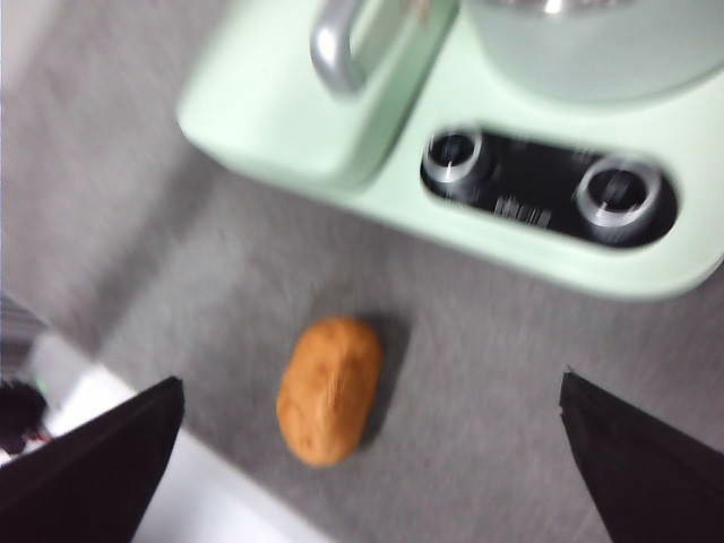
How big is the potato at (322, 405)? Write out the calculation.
True span ≈ 9.0 cm
Opposite edges: (304, 460), (351, 319)
Span in pixels = √((351 − 304)² + (460 − 319)²) = 149 px
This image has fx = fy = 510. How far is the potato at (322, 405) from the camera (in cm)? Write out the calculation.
Distance = focal length × true span ÷ span in pixels = 510 × 9.0 ÷ 149 = 30.8 cm
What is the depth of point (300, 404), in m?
0.305
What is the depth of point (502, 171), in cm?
27.6
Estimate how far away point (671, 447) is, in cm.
8.6
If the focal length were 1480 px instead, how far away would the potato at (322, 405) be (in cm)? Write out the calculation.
Distance = focal length × true span ÷ span in pixels = 1480 × 9.0 ÷ 149 = 89.4 cm
